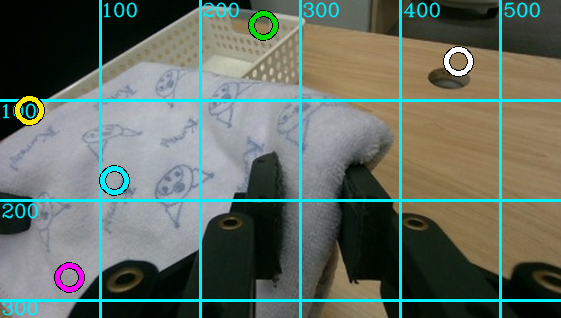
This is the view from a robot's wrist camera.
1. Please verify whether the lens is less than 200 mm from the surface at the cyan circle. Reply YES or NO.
YES
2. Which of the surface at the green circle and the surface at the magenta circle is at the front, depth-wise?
the surface at the magenta circle
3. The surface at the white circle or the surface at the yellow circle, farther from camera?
the surface at the yellow circle
